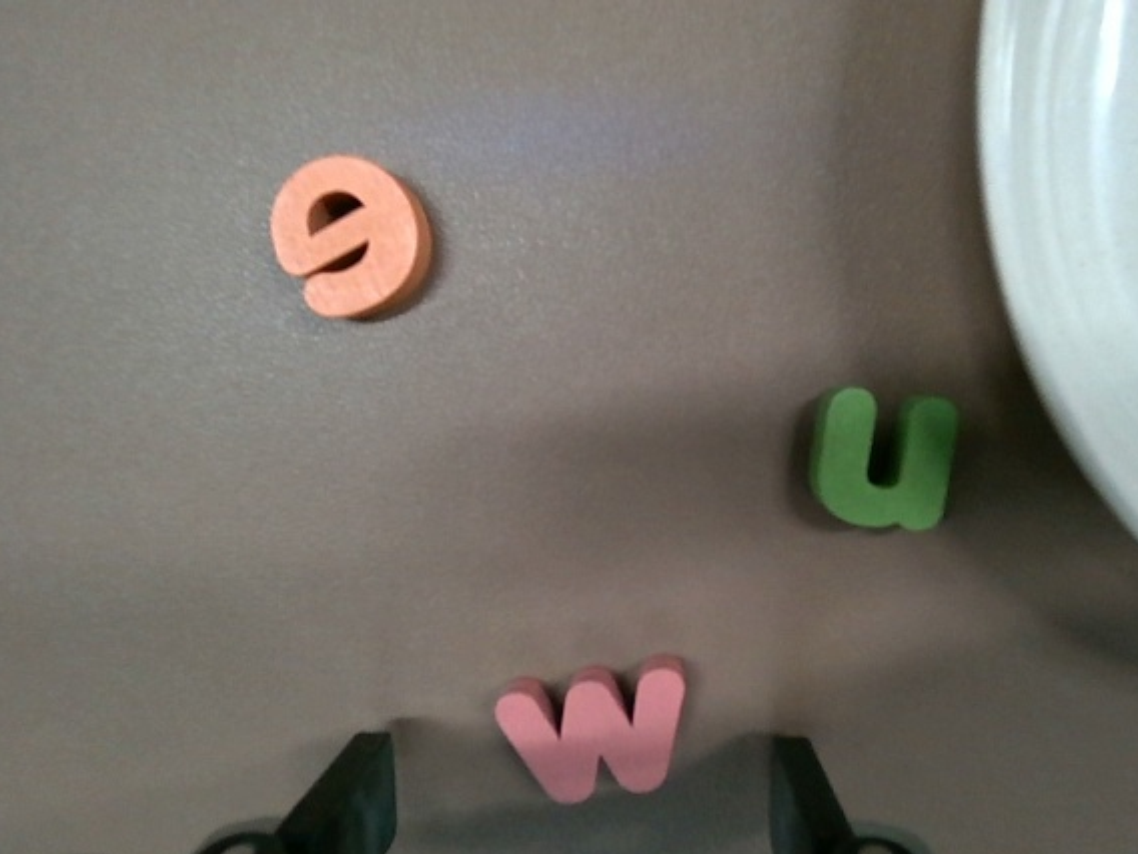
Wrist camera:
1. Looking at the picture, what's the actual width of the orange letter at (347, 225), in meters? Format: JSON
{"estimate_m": 0.025}
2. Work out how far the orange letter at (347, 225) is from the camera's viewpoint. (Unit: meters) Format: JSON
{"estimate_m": 0.131}
